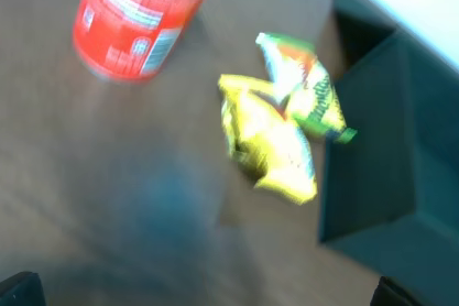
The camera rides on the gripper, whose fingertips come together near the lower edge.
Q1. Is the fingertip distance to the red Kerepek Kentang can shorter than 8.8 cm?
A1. No

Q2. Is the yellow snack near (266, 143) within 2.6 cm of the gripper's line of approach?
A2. No

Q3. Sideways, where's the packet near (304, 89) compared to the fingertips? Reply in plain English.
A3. Probably 8.1 cm right.

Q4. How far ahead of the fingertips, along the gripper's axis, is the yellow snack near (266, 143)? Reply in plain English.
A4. Still 15.6 cm.

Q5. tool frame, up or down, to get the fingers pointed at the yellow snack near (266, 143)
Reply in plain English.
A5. You'd move down.

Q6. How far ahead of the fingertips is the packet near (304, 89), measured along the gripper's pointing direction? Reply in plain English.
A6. Looks like 21.8 cm.

